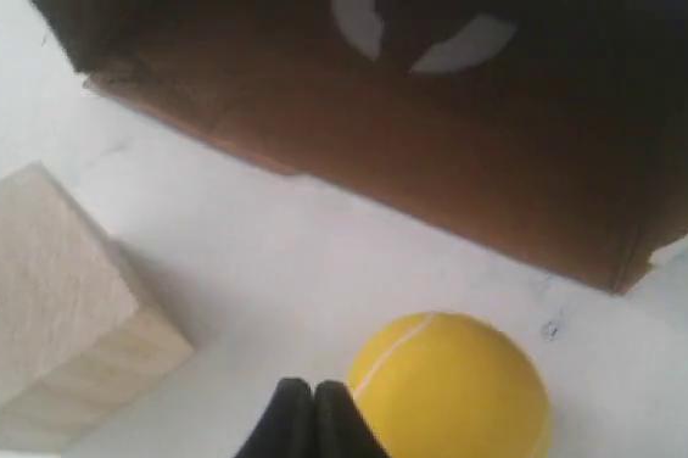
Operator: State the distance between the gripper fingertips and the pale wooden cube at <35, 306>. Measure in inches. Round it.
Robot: 3
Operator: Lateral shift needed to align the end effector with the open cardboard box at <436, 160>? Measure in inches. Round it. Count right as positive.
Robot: 2
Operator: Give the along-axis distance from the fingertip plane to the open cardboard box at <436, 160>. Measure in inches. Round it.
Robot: 5
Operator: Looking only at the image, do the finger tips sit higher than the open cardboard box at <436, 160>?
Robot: no
